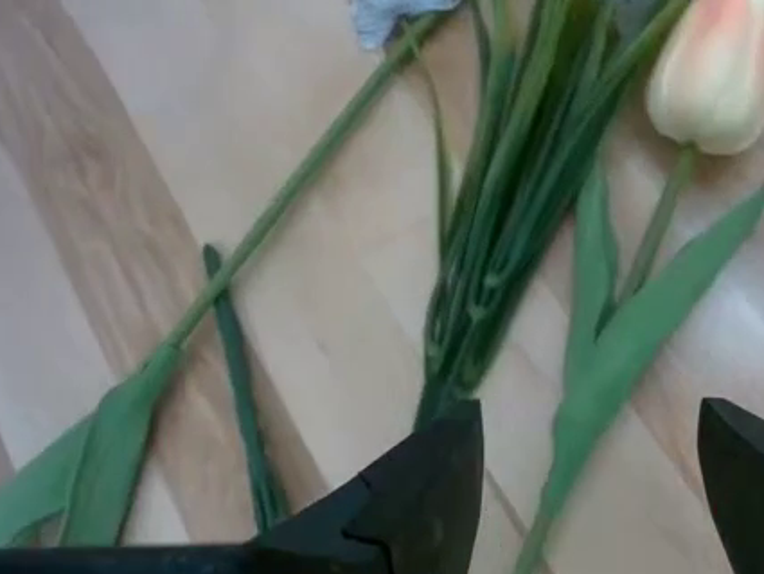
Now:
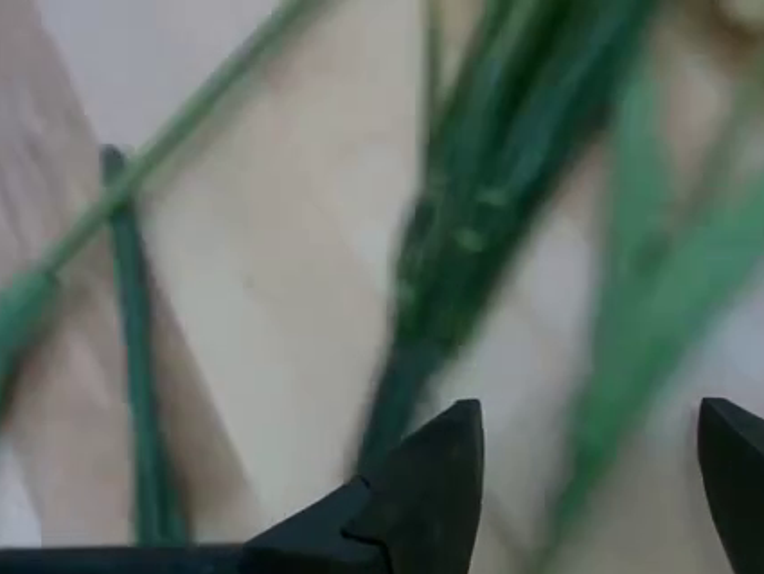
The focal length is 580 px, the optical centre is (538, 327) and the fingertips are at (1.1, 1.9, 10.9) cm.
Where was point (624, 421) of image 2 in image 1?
[593, 435]
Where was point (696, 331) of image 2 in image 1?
[644, 370]
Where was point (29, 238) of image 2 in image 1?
[155, 318]
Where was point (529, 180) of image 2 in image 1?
[518, 266]
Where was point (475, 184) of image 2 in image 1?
[481, 272]
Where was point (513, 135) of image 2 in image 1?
[505, 233]
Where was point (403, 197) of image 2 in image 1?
[429, 283]
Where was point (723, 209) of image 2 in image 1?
[659, 276]
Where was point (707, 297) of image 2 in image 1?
[650, 343]
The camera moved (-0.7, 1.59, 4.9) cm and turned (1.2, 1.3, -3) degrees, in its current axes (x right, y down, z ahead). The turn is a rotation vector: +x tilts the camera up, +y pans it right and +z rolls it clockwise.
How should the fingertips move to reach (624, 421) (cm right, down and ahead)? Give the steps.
In image 1: (593, 435)
Lens distortion: small
Corrected for the turn = (593, 435) rotated by (-1.2, -1.3, 3) degrees = (574, 450)
Shift in x = 574 − 624 = -50 px
Pixels from centre = 574 − 538 = 36 px
Depth = (focal length × move right − pixels from centre × move ahead) / shift = (580 × (-0.7) − 36 × 4.9) / (-50) = (-406 − 176.4) / (-50) = -582.4 / (-50) = 11.6 cm
Right of the camera = (x − centre x) × depth / focal length = (624 − 538) × 11.6 / 580 = 1.7 cm
Down from the camera = (y − centre y) × depth / focal length = (421 − 327) × 11.6 / 580 = 1.9 cm
Offset = (right, down, depth) − fingertips = (1.7, 1.9, 11.6) − (1.1, 1.9, 10.9) = (0.6, 0.0, 0.7) cm
Would the fingertips close on that exact spot? maybe
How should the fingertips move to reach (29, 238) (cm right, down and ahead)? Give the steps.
In image 1: (155, 318)
Lens distortion: small
Corrected for the turn = (155, 318) rotated by (-1.2, -1.3, 3) degrees = (137, 309)
Shift in x = 137 − 29 = 108 px
Pixels from centre = 137 − 538 = -401 px
Depth = (focal length × move right − pixels from centre × move ahead) / shift = (580 × (-0.7) − (-401) × 4.9) / 108 = (-406 − (-1964.9)) / 108 = 1558.9 / 108 = 14.4 cm
Right of the camera ≈ -12.9 cm
Down from the camera ≈ -2.2 cm
Offset = (right, down, depth) − fingertips = (-12.9, -2.2, 14.4) − (1.1, 1.9, 10.9) = (-14.0, -4.1, 3.5) cm
Would the fingertips close on that exact spot? no
